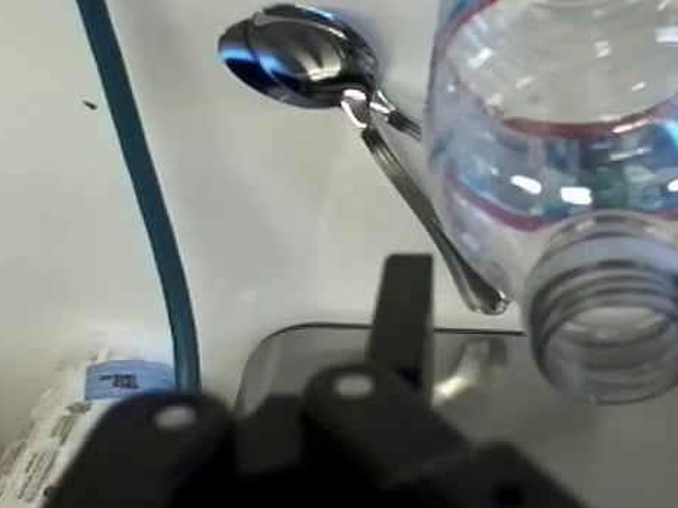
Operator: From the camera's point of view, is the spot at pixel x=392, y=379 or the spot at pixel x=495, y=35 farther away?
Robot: The spot at pixel x=495, y=35.
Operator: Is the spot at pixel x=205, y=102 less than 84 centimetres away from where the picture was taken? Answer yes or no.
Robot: Yes.
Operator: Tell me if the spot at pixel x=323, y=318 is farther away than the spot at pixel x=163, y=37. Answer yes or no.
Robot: Yes.
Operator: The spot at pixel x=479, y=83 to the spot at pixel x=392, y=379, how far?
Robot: Approx. 7.5 centimetres.
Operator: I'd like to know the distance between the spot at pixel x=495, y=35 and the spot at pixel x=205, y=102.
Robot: Approx. 21.2 centimetres.
